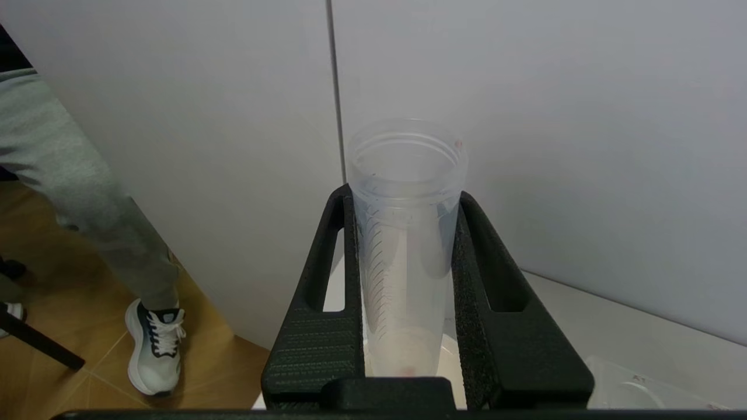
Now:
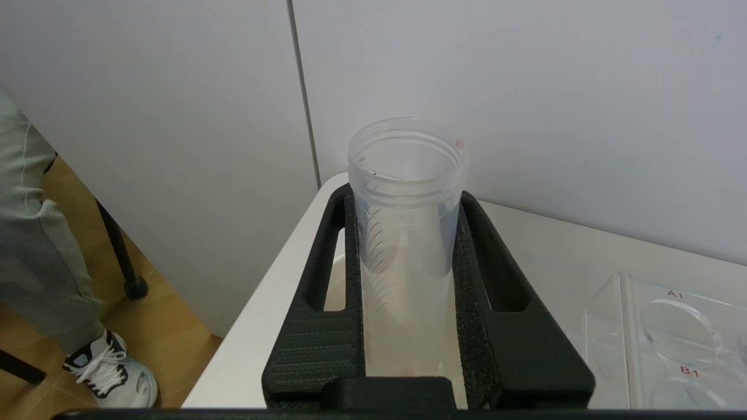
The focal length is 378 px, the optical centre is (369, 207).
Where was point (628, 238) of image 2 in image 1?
[623, 305]
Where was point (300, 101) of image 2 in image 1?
[341, 166]
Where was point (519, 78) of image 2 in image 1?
[532, 173]
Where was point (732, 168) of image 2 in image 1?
[713, 261]
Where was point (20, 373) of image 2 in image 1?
[61, 359]
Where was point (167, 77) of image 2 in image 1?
[225, 133]
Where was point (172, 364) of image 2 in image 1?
[198, 361]
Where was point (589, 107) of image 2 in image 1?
[591, 201]
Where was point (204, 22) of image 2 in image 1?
[264, 99]
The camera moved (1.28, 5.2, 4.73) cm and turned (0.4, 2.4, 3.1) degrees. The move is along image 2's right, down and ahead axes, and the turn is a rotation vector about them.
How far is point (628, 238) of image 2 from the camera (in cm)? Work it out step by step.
In image 1: (623, 305)
Lens distortion: small
Without the rotation = (623, 305) rotated by (-0.4, -2.4, -3.1) degrees = (606, 292)
Parallax in y = 292 − 238 = 54 px
Pixels from centre = 292 − 207 = 85 px
Depth = (focal length × move down − pixels from centre × move ahead) ÷ parallax = (378 × 5.2 − 85 × 4.73) ÷ 54 = (1965.6 − 402.05) ÷ 54 = 1563.55 ÷ 54 = 29.0 cm
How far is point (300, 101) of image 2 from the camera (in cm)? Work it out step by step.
In image 1: (341, 166)
Lens distortion: small
Without the rotation = (341, 166) rotated by (-0.4, -2.4, -3.1) degrees = (323, 171)
Parallax in y = 171 − 101 = 70 px
Pixels from centre = 171 − 207 = -36 px
Depth = (focal length × move down − pixels from centre × move ahead) ÷ parallax = (378 × 5.2 − (-36) × 4.73) ÷ 70 = (1965.6 − (-170.28)) ÷ 70 = 2135.88 ÷ 70 = 30.5 cm
